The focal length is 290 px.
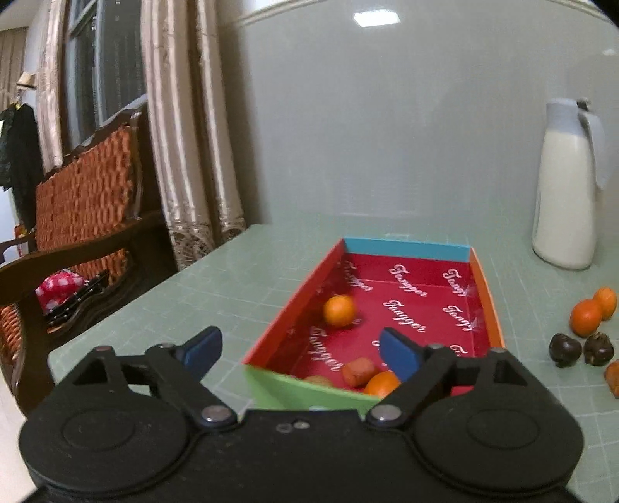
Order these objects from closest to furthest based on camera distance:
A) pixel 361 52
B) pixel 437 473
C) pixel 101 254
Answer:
pixel 437 473
pixel 361 52
pixel 101 254

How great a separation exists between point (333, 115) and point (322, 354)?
1.576 feet

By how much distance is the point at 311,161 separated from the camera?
1.960 feet

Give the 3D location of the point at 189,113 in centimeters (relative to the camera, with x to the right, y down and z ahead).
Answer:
(-24.9, -32.2, 53.6)

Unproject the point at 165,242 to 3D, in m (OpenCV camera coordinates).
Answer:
(-0.368, -0.049, 0.703)

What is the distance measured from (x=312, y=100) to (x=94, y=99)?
153.4 centimetres

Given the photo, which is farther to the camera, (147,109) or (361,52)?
(147,109)

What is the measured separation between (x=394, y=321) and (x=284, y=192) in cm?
45.7

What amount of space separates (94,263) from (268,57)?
792mm

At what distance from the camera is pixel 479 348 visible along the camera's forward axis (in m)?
0.202

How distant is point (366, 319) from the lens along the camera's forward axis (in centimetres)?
28.7

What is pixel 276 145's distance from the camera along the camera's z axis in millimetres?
618

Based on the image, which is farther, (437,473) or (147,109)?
(147,109)

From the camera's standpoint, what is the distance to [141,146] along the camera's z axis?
62.7 centimetres

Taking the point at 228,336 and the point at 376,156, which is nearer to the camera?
the point at 228,336

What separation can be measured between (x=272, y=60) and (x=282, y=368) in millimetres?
628

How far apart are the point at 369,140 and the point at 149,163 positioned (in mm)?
552

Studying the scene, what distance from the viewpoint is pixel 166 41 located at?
0.467 m

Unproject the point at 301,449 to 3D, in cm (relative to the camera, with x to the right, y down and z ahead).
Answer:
(0.0, 3.8, 5.0)

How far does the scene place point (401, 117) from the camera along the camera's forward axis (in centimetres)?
47.9

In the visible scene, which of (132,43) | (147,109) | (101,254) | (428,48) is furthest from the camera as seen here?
(132,43)

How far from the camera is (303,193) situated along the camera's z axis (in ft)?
2.089

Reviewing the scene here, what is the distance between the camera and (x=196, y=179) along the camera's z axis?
58.7 cm
